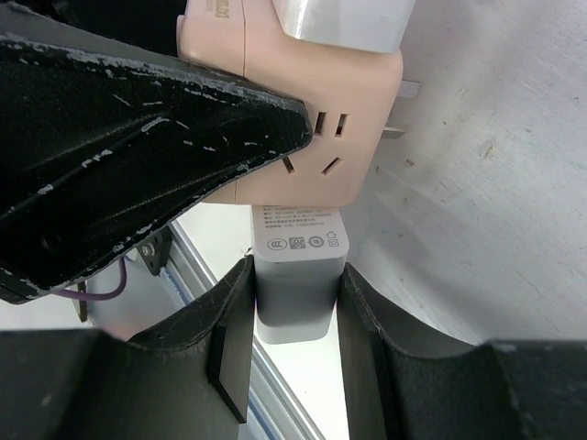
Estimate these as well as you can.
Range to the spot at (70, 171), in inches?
3.0 inches
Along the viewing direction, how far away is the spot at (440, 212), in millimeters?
138 millimeters
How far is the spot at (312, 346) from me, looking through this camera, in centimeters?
22.4 centimeters
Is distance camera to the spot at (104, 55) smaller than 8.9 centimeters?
yes
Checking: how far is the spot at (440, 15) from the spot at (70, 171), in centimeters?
11.9 centimeters
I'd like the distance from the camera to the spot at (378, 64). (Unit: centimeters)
9.2 centimeters
